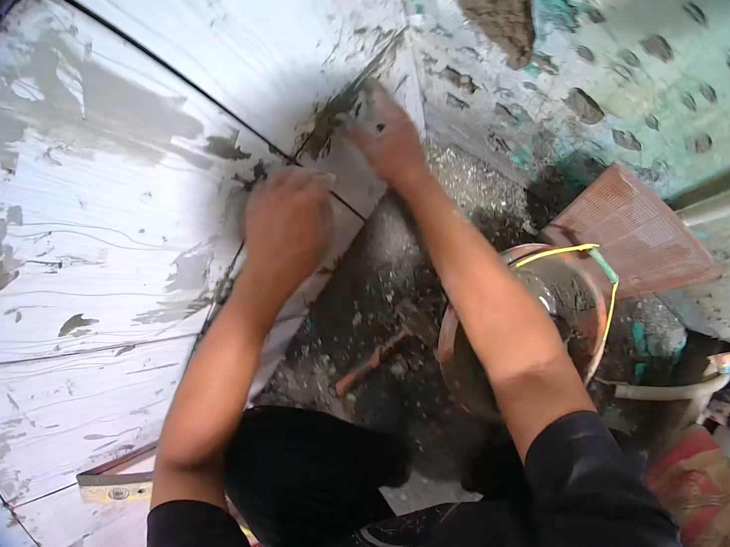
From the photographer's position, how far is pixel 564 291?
458 mm

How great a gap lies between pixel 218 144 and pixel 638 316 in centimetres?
86.4

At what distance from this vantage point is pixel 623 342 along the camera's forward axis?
0.520 metres

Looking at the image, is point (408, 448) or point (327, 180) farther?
point (408, 448)

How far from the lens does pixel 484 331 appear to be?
0.916 ft

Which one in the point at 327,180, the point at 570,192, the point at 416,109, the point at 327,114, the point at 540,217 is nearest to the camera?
the point at 327,180

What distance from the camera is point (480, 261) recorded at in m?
0.283

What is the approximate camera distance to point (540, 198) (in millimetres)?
577

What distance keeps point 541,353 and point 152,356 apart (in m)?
0.420

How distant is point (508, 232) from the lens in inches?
23.95

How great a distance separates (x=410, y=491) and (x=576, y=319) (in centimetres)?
55.7

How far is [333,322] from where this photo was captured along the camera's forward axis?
2.268ft

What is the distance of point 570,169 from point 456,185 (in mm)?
279

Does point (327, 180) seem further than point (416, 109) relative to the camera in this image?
No

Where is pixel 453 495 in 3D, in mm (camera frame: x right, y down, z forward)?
(213, 557, 590)

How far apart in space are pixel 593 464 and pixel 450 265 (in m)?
0.230

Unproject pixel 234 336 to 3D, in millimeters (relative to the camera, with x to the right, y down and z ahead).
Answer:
(-118, 56, 253)

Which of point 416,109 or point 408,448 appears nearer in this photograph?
point 416,109

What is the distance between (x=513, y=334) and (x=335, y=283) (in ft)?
1.604

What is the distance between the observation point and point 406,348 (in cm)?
63.5

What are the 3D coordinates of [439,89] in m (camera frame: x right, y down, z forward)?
(0.123, -0.316, 0.441)

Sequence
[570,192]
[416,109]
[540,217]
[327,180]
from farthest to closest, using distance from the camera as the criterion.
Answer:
[540,217]
[416,109]
[570,192]
[327,180]

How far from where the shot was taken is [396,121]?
0.311m
